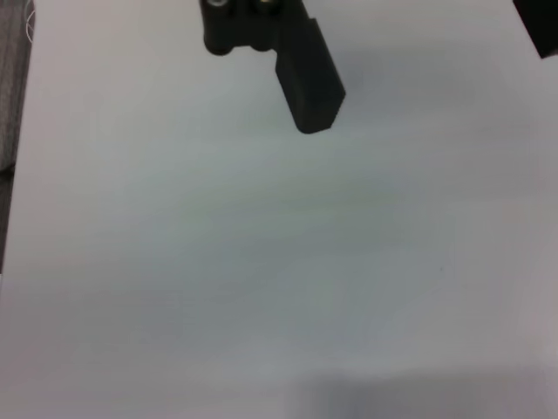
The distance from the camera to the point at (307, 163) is 9.3 in.
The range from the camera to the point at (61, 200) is 9.4 in.
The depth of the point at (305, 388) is 8.0 in.
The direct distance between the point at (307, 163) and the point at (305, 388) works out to 3.8 in.
